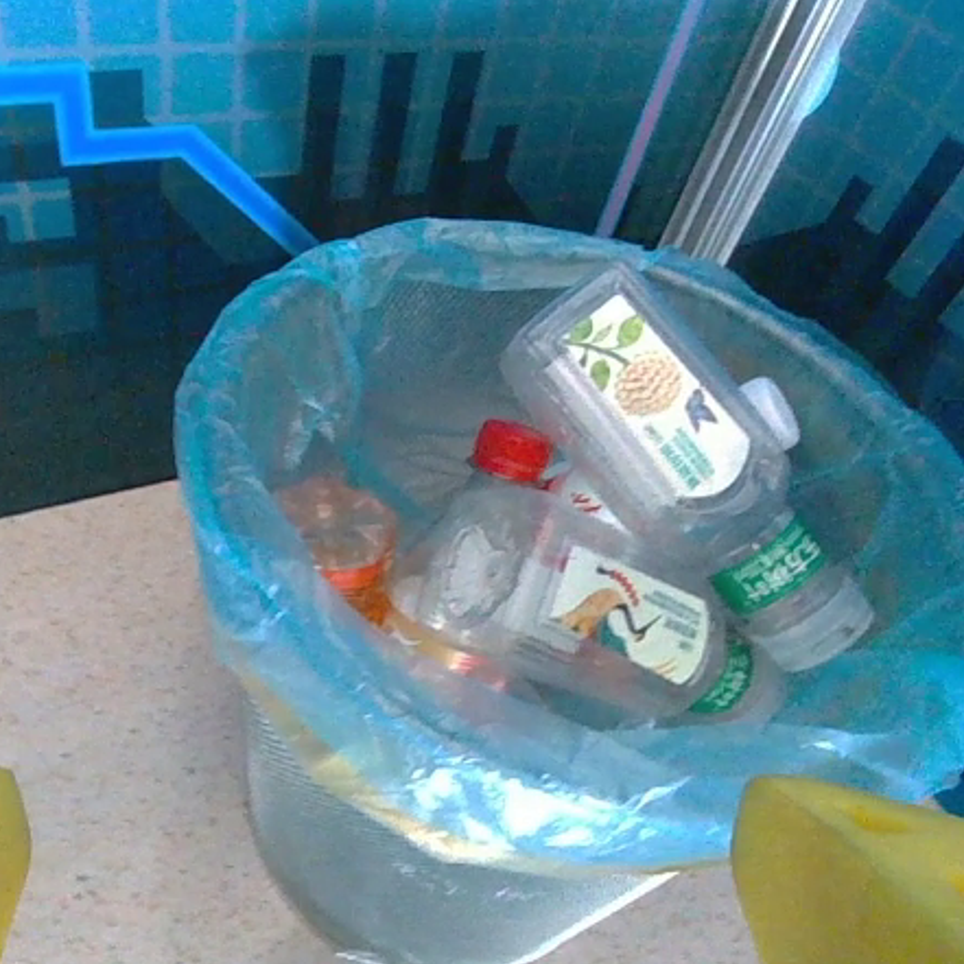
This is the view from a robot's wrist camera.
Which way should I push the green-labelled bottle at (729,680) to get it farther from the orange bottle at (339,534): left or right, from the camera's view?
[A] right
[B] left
[A] right
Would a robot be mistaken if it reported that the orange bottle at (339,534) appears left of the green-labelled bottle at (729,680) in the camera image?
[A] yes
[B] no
[B] no
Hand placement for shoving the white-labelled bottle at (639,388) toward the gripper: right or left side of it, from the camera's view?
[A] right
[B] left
[A] right
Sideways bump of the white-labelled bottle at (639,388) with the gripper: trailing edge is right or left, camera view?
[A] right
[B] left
[B] left
